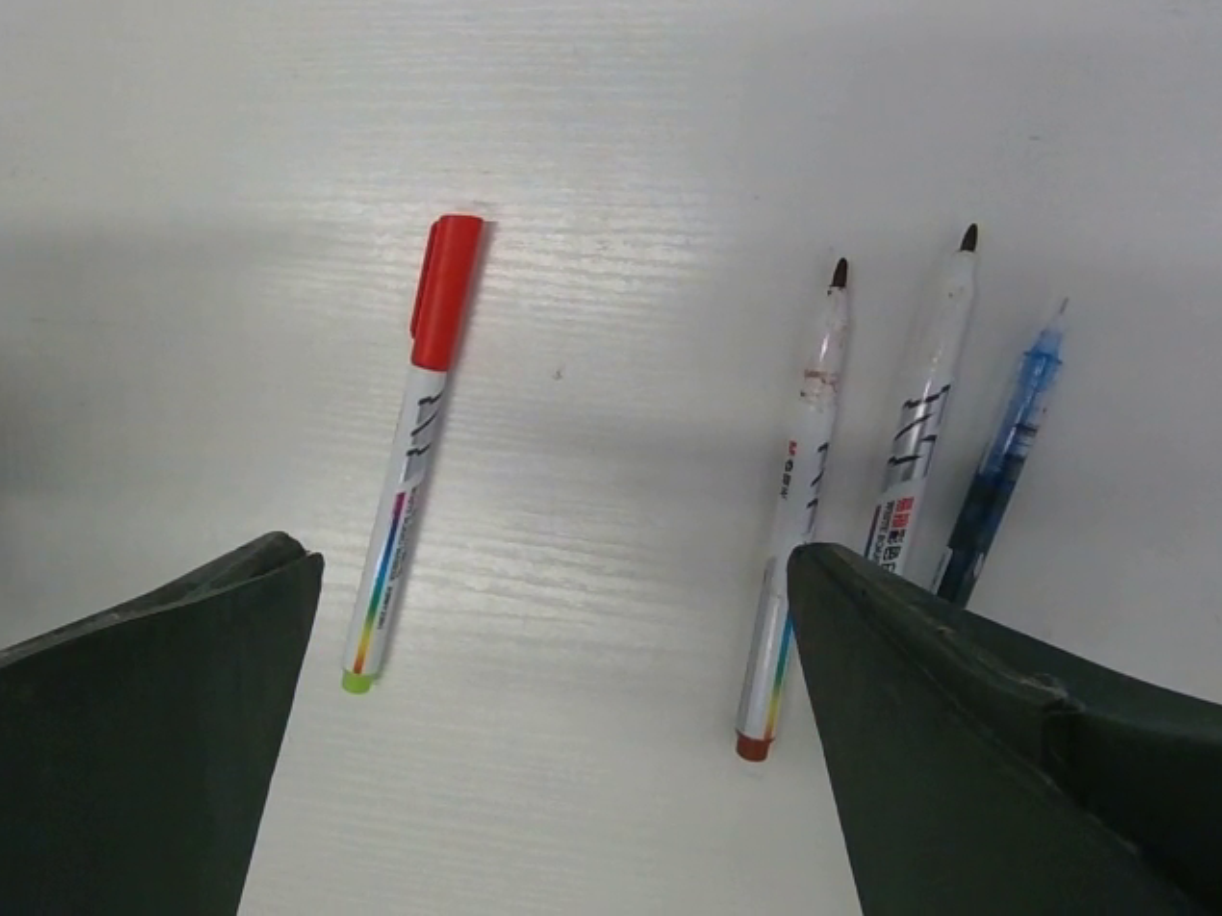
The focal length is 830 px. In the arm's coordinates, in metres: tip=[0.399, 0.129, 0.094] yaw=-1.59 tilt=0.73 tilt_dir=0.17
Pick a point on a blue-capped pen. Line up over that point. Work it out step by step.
Blue-capped pen: at (997, 474)
Spot straight below the gripper: (602, 471)
Gap right in the image ≈ 0.099 m
Gap up in the image ≈ 0.005 m
Image right, in the arm's axes = (cos(yaw), sin(yaw)) = (cos(-1.59), sin(-1.59)) = (-0.019, -1.000)
Image up, in the arm's axes = (-sin(yaw), cos(yaw)) = (1.000, -0.019)
Move = gap right · image right + gap up · image up = 0.099 · (-0.019, -1.000) + 0.005 · (1.000, -0.019) = (0.003, -0.099) m
Goal = tip + move = (0.399, 0.129) + (0.003, -0.099) = (0.402, 0.030) m
Length of the move = √(0.003² + (-0.099)²) = 0.099 m
Lined up before the move (within 0.02 m)? 0.099 ≥ 0.02, so no
